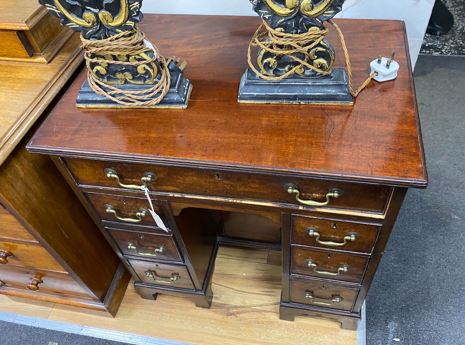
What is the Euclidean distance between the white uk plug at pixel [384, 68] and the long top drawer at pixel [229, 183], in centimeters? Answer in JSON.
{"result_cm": 38.4}
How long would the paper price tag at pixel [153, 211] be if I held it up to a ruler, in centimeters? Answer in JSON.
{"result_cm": 11.2}
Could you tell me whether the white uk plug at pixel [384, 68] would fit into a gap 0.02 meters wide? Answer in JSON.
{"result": false}
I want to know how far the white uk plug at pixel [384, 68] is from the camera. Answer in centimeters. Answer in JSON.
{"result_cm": 103.3}
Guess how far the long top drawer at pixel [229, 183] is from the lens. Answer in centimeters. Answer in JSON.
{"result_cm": 99.8}
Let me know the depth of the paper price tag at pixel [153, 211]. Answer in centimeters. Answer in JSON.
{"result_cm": 111.3}
